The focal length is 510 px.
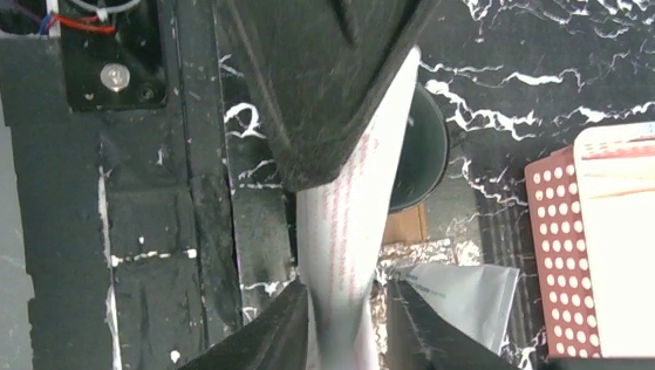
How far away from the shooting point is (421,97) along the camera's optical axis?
0.324m

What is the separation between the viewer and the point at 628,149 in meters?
0.440

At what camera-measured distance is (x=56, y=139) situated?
15.02 inches

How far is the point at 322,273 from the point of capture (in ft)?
0.427

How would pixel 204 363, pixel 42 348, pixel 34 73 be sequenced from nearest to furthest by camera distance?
1. pixel 204 363
2. pixel 42 348
3. pixel 34 73

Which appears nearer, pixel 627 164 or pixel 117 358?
pixel 117 358

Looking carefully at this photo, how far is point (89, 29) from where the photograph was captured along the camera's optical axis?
15.32 inches

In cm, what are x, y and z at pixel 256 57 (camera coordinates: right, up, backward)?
(-1.4, 2.6, -10.6)

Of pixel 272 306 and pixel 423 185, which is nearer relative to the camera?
pixel 272 306

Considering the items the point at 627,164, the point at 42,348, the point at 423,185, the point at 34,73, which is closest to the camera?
the point at 423,185

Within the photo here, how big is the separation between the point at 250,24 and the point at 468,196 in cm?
37.0

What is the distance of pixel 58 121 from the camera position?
1.257 ft

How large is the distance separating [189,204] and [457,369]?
0.344m

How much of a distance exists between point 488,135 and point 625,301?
207 mm

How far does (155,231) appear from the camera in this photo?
1.277ft

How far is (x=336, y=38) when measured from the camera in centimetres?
10.5

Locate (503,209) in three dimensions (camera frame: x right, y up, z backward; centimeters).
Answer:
(15.8, -2.2, -44.9)

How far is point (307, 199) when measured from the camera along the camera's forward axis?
0.410 ft

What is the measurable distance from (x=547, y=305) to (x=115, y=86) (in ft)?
1.299

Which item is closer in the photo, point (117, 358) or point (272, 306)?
point (272, 306)

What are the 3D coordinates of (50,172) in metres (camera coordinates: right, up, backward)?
(-0.200, 0.008, -0.378)

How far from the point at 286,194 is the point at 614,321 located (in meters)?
0.328

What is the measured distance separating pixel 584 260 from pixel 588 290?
0.93 inches
